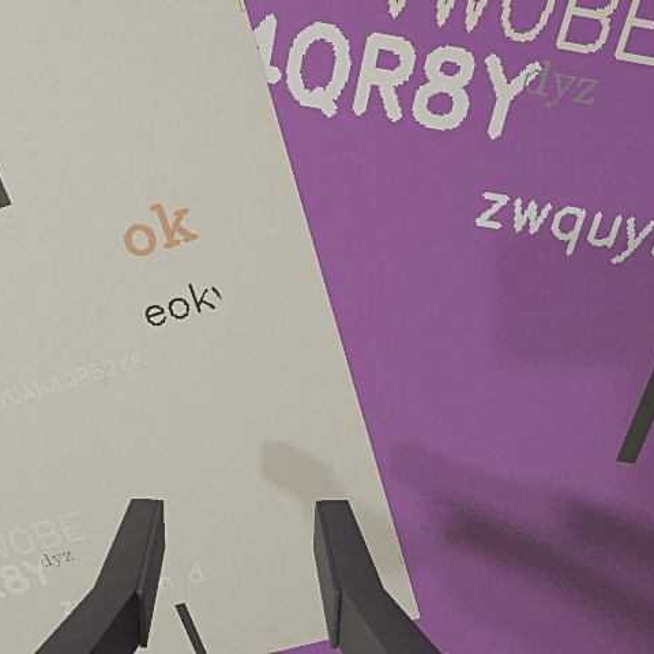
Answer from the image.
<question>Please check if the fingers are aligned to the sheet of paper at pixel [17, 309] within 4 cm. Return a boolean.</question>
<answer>false</answer>
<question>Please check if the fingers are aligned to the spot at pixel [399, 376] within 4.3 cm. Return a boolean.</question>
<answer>false</answer>
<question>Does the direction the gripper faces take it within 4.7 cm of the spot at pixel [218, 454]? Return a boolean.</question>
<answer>true</answer>
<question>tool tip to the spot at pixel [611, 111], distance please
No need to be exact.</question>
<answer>16 cm</answer>
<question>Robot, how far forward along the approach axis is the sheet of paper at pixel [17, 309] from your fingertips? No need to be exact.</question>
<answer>7 cm</answer>
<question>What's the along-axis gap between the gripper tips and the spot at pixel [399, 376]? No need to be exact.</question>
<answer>6 cm</answer>
